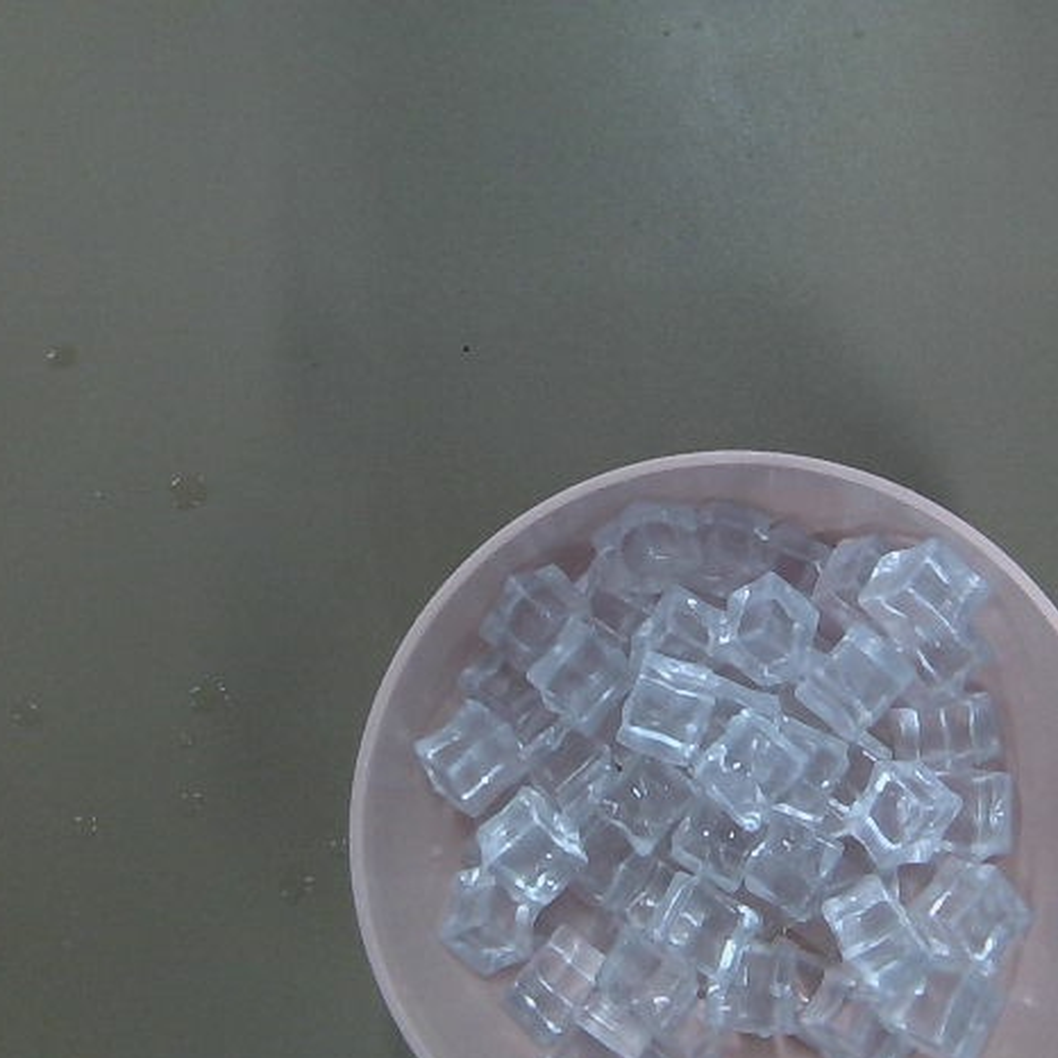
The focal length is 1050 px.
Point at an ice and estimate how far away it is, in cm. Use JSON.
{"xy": [468, 759], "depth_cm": 30.3}
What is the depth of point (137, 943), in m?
0.375
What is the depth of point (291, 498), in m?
0.373
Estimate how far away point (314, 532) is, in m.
0.373
